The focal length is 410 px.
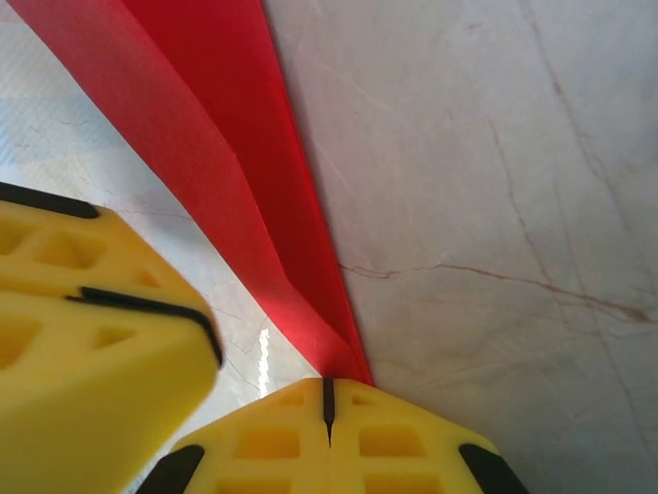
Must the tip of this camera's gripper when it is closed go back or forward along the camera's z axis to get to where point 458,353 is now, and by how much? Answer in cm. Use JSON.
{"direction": "back", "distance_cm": 2.5}

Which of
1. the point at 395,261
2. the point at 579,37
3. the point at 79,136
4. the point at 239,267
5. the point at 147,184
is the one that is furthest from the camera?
the point at 79,136

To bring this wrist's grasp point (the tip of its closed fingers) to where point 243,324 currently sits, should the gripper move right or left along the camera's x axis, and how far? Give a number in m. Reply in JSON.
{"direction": "left", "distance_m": 0.025}

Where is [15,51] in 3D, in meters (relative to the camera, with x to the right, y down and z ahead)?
(-0.136, -0.087, 0.177)

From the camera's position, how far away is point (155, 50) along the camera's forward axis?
0.304 feet

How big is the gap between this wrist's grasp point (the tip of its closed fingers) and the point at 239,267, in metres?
0.04

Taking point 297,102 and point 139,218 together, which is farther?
point 139,218

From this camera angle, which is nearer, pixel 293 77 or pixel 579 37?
pixel 579 37

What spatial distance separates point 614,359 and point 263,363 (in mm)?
86

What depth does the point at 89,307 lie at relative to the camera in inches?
2.48

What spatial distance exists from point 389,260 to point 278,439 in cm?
3.7

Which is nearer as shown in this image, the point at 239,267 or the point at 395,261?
the point at 395,261

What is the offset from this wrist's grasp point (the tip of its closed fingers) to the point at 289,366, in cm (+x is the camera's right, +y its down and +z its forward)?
(-1.1, -0.4, 1.3)

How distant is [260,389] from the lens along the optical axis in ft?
0.40

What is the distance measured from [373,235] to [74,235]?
0.188 feet

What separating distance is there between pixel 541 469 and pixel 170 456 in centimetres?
5.8

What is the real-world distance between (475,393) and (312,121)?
5.5 cm

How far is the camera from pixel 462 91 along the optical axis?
0.176 ft

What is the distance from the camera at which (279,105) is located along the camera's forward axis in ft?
0.25

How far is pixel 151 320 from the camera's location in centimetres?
6.4

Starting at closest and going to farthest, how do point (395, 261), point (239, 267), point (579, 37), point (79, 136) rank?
point (579, 37) → point (395, 261) → point (239, 267) → point (79, 136)

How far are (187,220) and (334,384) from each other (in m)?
0.07

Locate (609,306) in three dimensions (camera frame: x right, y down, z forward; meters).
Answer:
(0.036, 0.007, 0.050)

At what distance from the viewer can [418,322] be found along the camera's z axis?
0.235 feet

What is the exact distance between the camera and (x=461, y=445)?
6.2 centimetres

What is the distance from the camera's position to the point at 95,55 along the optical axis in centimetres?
10.3

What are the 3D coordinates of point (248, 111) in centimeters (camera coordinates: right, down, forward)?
(-1.5, -2.7, 8.1)
